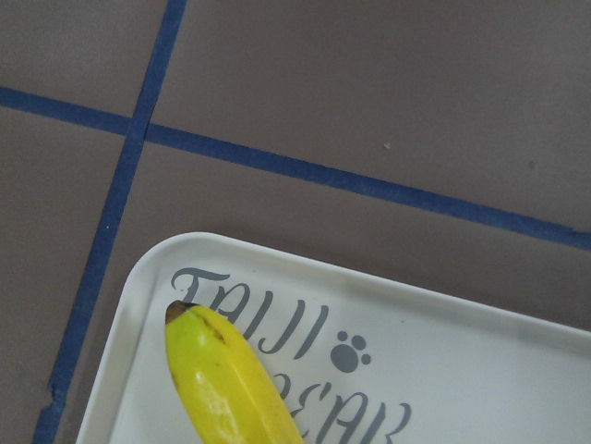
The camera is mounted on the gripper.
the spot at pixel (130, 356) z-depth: 20.3 cm
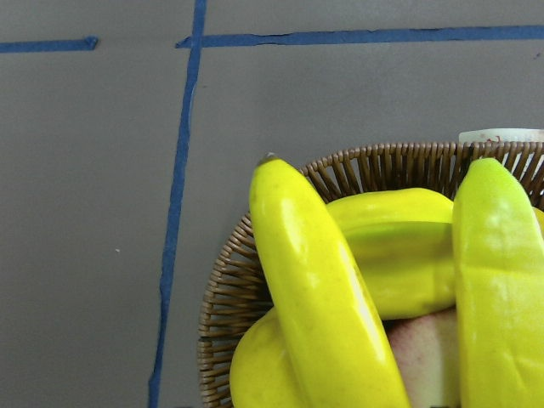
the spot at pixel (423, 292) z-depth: 18.5 cm
